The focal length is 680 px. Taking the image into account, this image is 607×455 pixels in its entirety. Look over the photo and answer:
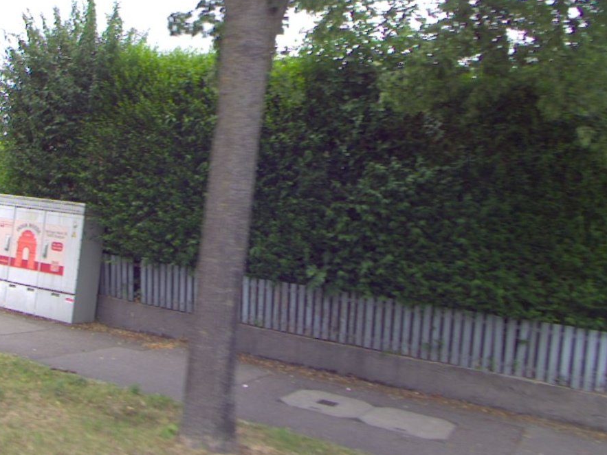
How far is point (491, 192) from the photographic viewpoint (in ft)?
24.7

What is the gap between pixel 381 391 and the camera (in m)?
7.58

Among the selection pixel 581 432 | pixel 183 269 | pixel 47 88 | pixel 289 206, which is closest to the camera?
pixel 581 432

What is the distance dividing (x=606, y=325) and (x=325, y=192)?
314cm

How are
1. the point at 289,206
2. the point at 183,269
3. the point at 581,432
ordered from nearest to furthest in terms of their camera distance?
the point at 581,432 < the point at 289,206 < the point at 183,269

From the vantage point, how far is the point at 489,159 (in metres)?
7.53

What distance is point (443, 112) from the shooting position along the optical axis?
7901 mm

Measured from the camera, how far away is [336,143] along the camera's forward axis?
840 centimetres

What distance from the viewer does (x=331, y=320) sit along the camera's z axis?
8.21m

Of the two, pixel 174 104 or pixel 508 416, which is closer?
pixel 508 416

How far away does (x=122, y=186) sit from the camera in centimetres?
885

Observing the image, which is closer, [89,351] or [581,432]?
[581,432]

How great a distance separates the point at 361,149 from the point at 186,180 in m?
2.21

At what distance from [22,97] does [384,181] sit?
5491 millimetres

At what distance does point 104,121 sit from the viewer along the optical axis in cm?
902

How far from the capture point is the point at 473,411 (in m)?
7.24

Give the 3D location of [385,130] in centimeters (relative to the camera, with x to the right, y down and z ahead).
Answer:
(91, -106, 805)

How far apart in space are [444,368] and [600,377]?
4.76ft

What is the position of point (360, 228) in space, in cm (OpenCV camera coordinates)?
(62, 1, 796)

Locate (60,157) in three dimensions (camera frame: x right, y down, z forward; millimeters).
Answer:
(-3603, -1017, 9665)

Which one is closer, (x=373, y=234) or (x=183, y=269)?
(x=373, y=234)

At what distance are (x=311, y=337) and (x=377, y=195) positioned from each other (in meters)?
1.82

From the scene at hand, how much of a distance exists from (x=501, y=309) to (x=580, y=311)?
0.73 metres
